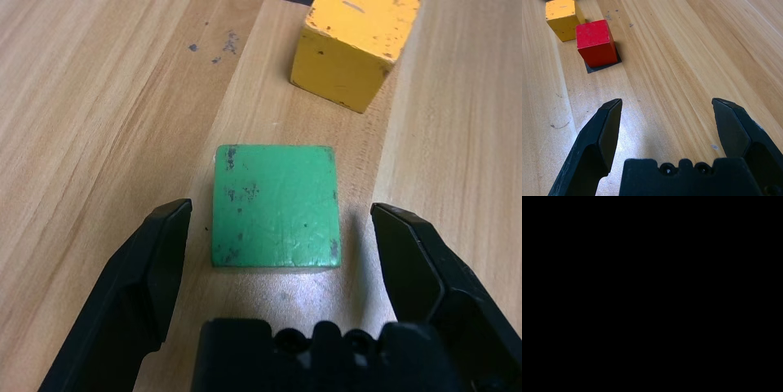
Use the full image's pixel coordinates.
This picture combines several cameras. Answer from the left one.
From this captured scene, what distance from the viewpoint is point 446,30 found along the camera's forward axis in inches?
6.86

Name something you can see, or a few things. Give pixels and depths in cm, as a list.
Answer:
- green block (275, 205): 9.9 cm

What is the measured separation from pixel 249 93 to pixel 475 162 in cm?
11.3

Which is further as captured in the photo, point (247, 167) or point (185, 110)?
point (185, 110)

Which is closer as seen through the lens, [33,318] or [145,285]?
[145,285]

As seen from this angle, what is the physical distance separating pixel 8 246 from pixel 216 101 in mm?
109

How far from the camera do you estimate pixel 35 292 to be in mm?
127

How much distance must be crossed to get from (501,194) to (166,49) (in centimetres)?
17.6

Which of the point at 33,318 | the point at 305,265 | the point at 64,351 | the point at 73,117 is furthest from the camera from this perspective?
the point at 73,117

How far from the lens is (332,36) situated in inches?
4.81

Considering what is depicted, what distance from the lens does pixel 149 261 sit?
0.079 meters

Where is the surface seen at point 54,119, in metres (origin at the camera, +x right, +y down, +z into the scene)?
(-0.097, -0.037, 0.150)

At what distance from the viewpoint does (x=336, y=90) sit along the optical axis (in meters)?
0.147

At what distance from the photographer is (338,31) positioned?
123 millimetres

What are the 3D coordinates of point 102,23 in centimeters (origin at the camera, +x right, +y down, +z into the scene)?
(-8.4, -9.2, 16.7)

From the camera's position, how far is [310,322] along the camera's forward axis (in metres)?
0.126

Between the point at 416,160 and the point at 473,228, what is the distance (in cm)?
3.9

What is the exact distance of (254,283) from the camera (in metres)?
0.130
